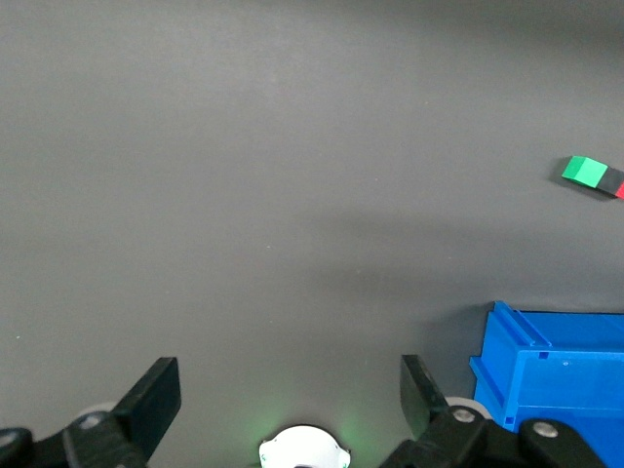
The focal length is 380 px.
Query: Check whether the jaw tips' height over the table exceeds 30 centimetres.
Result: Yes.
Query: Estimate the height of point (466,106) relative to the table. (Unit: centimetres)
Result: Roughly 0.0 centimetres.
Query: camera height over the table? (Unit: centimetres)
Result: Roughly 60.7 centimetres.
